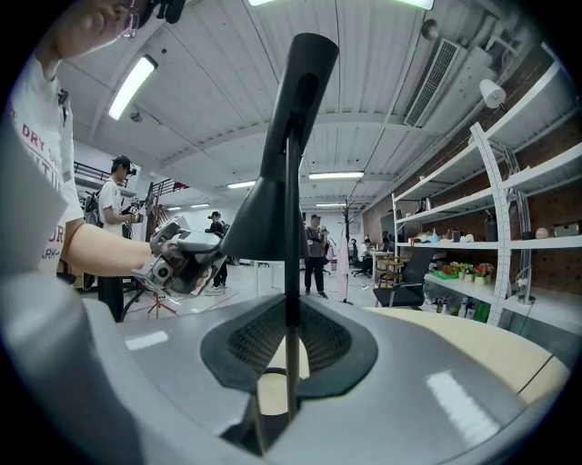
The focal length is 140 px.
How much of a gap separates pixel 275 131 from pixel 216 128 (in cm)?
270.1

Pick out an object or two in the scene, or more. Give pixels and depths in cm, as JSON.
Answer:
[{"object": "stem", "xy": [289, 272], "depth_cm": 10.2}]

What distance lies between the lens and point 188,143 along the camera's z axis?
192.9cm

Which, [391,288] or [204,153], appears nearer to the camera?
[391,288]

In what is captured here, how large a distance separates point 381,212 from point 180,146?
5910 mm

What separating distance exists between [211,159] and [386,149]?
149.65 inches

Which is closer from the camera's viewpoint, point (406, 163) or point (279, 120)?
point (279, 120)

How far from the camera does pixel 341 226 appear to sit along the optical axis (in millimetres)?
4534

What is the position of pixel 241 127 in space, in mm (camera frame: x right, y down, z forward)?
(-882, -1711, 1901)

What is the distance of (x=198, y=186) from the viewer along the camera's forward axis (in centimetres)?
387.3

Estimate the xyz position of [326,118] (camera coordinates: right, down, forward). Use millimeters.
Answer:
(469, -1599, 1626)

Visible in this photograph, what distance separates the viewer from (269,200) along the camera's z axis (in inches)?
4.92

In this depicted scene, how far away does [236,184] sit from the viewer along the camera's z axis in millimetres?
3291

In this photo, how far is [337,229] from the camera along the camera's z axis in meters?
4.55

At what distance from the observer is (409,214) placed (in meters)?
2.02

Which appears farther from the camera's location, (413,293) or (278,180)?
(413,293)

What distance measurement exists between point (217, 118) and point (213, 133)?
40.9 centimetres

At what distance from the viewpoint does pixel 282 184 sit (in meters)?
0.13
